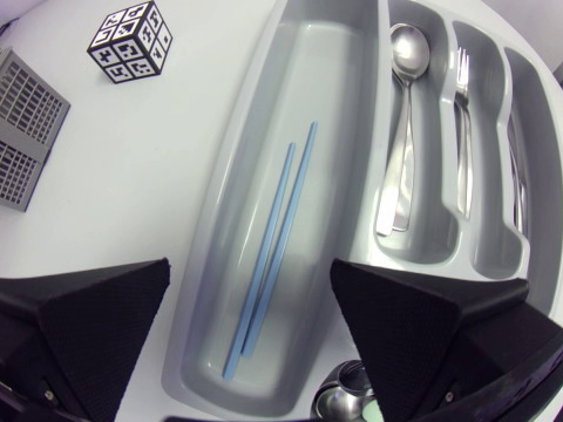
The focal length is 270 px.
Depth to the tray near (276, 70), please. ~182 mm
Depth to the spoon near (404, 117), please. ~189 mm
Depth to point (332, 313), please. ~133 mm
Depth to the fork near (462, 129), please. ~188 mm
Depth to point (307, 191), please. ~189 mm
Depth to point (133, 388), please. ~158 mm
